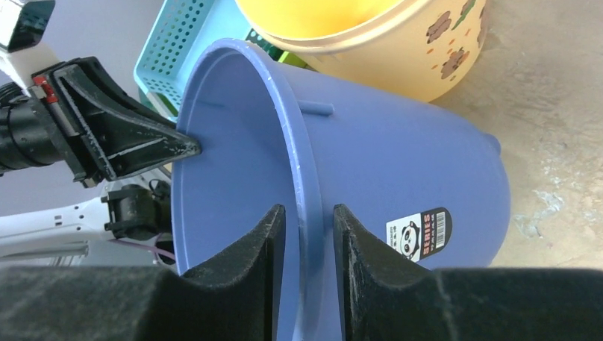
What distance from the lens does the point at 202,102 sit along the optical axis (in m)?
0.290

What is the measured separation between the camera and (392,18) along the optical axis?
23.4 centimetres

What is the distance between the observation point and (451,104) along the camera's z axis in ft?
1.398

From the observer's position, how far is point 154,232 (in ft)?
1.855

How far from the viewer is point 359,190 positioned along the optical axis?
16.6 centimetres

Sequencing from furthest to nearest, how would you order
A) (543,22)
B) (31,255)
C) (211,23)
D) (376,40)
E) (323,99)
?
(31,255) → (211,23) → (543,22) → (376,40) → (323,99)

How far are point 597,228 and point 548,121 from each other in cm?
12.7

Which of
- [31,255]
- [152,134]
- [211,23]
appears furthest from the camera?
[31,255]

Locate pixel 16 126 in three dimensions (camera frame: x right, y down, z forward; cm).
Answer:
(-23.1, -3.6, 26.9)

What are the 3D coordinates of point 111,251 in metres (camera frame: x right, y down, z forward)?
(-0.449, 0.193, 0.773)

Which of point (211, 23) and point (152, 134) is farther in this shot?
point (211, 23)

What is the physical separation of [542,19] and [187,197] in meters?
0.461

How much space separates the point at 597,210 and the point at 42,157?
21.47 inches

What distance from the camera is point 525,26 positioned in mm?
392

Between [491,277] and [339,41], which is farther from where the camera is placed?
[339,41]

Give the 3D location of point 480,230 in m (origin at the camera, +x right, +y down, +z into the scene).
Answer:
(0.141, 0.047, 0.247)

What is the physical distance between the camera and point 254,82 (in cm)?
26.1

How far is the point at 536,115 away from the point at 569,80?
5.0cm

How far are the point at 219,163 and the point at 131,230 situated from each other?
30.8cm

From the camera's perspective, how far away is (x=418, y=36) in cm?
26.6

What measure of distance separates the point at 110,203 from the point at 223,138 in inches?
12.77

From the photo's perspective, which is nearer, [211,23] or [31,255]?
[211,23]

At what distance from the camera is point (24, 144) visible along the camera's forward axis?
0.893 ft
